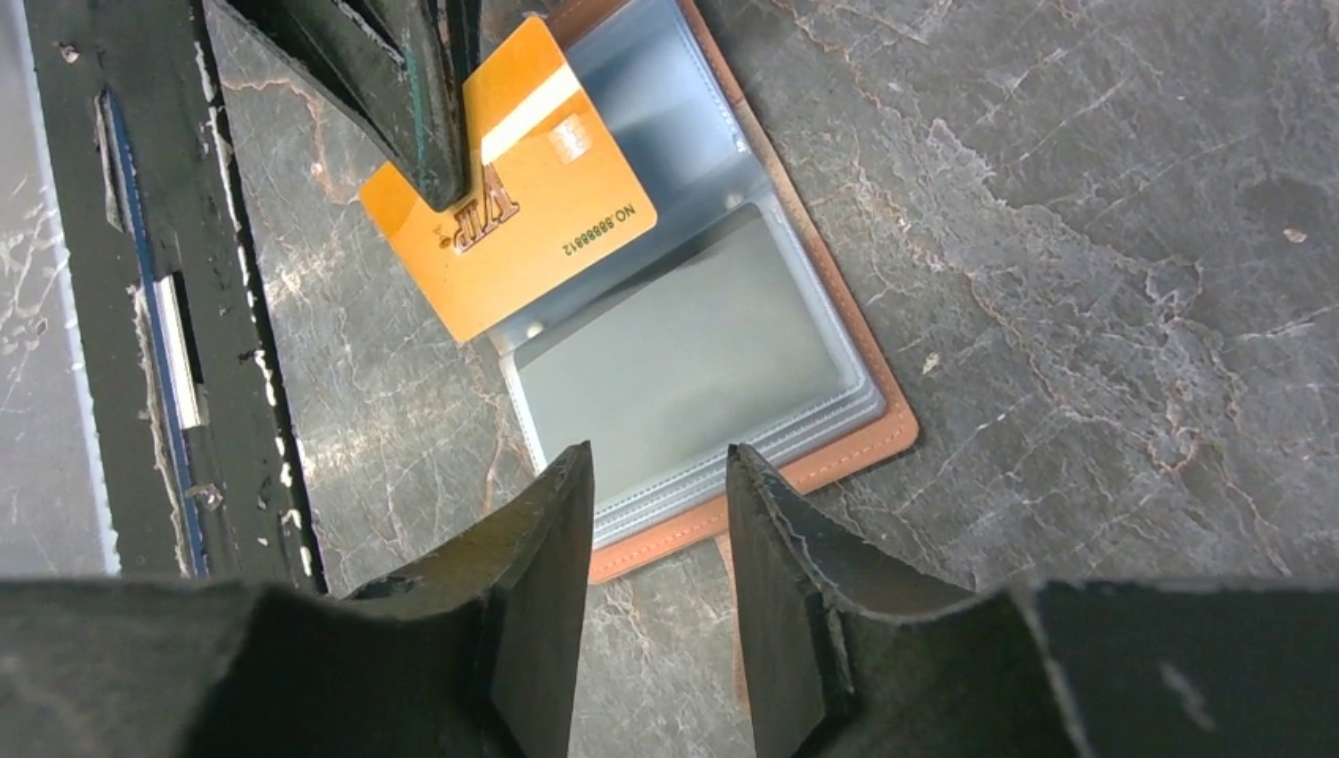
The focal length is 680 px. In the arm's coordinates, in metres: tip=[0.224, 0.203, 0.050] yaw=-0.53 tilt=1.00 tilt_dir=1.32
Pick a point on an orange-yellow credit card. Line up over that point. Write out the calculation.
Orange-yellow credit card: pixel (555, 209)
Going straight down, the gripper lands at: (703, 452)
Error right in the image ~ -0.031 m
Error up in the image ~ 0.062 m
Image right, in the arm's axes = (cos(yaw), sin(yaw)) = (cos(-0.53), sin(-0.53)) = (0.863, -0.506)
Image up, in the arm's axes = (-sin(yaw), cos(yaw)) = (0.506, 0.863)
Move = error right * image right + error up * image up = -0.031 * (0.863, -0.506) + 0.062 * (0.506, 0.863) = (0.005, 0.069) m
New position = tip + move = (0.224, 0.203) + (0.005, 0.069) = (0.229, 0.272) m
Distance to move = sqrt(0.005**2 + 0.069**2) = 0.069 m
Lined up already (within 0.02 m)? 0.069 >= 0.02, so no
